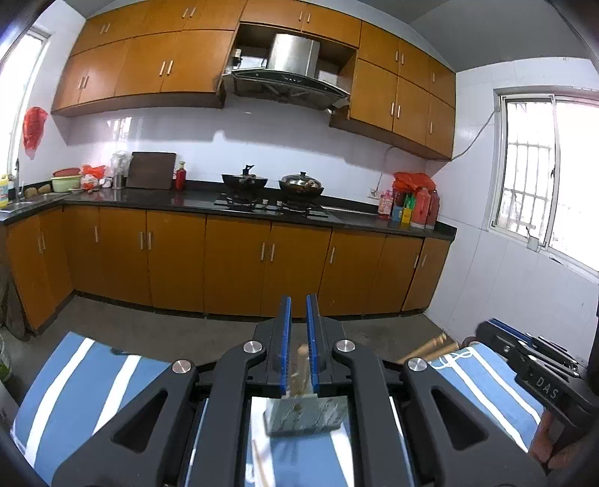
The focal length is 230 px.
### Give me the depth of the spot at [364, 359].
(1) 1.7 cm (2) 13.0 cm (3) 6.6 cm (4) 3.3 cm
(3) 6.6 cm

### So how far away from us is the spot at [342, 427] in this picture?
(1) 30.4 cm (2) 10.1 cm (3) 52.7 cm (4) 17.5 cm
(1) 30.4 cm

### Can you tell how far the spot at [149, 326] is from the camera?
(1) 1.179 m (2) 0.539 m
(1) 1.179 m

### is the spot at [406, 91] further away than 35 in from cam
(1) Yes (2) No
(1) Yes

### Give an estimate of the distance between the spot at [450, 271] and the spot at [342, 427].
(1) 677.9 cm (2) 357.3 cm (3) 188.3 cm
(3) 188.3 cm

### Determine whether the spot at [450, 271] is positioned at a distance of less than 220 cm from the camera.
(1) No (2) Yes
(2) Yes

